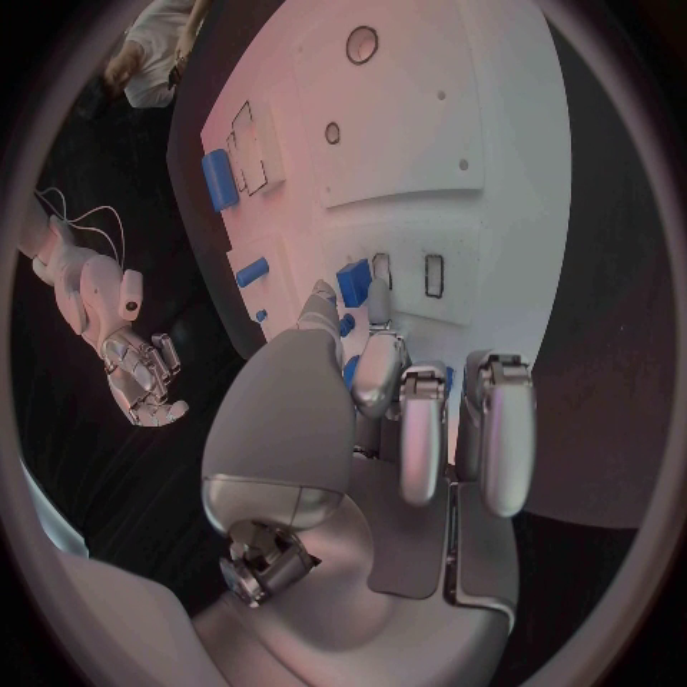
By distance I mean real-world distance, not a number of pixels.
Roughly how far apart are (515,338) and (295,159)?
0.648 feet

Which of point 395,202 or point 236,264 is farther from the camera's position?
point 236,264

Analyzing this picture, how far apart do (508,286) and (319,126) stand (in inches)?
5.80

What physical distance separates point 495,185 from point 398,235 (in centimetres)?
6.3

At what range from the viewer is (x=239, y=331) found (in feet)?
1.428

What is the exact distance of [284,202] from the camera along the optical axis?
0.525ft

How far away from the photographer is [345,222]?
136 mm

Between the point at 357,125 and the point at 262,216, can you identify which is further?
the point at 262,216

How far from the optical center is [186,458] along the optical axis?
0.681 metres

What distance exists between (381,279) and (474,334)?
73mm

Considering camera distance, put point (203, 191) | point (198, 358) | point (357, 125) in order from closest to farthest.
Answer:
point (357, 125)
point (203, 191)
point (198, 358)

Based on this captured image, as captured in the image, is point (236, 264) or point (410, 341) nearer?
point (410, 341)

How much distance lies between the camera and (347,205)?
5.06 inches

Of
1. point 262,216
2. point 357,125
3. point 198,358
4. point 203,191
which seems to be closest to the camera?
point 357,125

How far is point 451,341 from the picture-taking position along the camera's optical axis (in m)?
0.134

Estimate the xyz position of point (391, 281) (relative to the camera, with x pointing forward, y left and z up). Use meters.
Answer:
(0.132, -0.031, 0.035)

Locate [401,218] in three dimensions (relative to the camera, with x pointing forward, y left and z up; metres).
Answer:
(0.110, -0.034, 0.063)

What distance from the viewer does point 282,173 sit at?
14.1cm

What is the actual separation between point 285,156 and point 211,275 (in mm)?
352

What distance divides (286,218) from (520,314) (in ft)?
0.654

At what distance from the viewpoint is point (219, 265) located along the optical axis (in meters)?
0.318

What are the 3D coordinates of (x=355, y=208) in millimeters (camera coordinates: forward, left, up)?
(126, -6, 77)

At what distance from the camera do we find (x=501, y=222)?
0.077 meters
